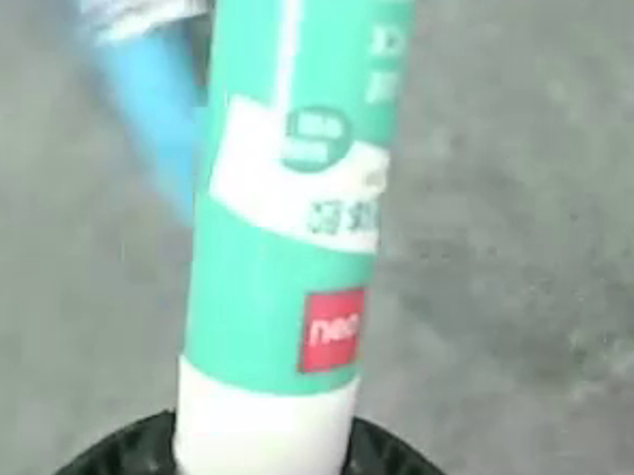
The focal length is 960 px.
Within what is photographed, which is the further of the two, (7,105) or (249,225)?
(7,105)

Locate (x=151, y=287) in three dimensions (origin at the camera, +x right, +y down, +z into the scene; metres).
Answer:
(-0.039, 0.012, 0.226)

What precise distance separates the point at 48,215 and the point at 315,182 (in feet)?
0.435

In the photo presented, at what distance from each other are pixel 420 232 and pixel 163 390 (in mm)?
72

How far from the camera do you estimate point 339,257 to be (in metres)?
0.110

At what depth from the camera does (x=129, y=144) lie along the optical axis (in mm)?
222

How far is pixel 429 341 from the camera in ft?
0.765

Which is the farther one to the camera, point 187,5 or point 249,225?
point 187,5

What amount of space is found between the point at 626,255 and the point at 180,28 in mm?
119

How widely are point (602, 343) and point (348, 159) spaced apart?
0.152m

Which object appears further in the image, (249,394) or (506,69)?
(506,69)

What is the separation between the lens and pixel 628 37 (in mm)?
230

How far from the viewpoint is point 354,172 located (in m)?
0.106

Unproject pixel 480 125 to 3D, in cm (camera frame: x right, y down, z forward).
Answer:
(3.9, -2.6, 22.9)

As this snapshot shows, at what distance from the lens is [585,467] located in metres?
0.240

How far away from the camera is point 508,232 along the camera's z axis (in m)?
0.232

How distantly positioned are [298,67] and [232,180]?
1.5cm

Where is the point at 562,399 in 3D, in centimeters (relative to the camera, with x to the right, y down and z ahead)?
(6.1, 4.0, 23.8)

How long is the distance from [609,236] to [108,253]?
0.393ft

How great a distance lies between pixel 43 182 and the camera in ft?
0.727

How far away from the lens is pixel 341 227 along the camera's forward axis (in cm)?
10.8
